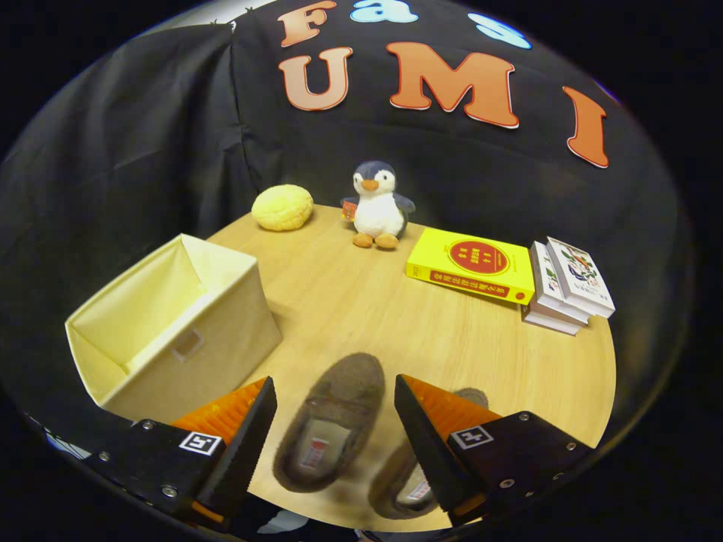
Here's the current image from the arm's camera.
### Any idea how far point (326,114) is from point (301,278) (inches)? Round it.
26 inches.

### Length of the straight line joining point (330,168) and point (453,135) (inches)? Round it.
18 inches.

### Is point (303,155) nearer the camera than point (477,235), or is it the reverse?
Point (477,235).

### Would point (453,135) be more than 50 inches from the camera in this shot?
Nope.

